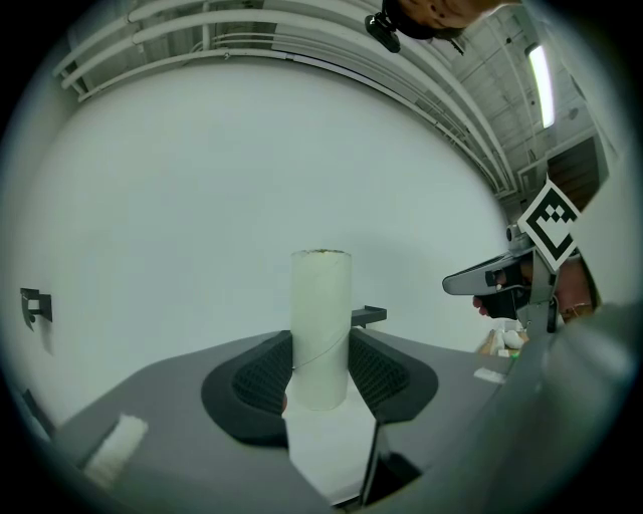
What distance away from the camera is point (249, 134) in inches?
14.31

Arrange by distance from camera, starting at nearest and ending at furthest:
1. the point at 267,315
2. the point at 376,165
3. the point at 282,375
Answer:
the point at 282,375, the point at 267,315, the point at 376,165

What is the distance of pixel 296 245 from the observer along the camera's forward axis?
356mm

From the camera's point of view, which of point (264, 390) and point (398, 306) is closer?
point (264, 390)

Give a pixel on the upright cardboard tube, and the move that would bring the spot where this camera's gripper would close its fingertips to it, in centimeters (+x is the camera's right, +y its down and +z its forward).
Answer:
(319, 292), offset (-1.0, -2.8, -0.9)

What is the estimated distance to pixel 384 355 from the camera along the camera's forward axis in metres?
0.069

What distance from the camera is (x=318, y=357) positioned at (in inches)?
3.84

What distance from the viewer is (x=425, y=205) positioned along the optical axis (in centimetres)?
58.1

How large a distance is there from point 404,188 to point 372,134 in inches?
11.69

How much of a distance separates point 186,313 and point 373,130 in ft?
3.108

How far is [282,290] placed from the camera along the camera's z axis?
12.90 inches

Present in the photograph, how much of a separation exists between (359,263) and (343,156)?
36.8 centimetres

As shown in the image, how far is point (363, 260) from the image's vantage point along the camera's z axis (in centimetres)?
41.3

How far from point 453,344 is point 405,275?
0.510 meters

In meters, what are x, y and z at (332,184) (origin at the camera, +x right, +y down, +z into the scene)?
(0.029, -0.211, 0.421)

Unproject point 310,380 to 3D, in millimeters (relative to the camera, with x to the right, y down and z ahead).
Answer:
(-9, 96, 96)

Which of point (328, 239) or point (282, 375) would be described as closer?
point (282, 375)

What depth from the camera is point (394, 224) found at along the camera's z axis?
1.580 ft
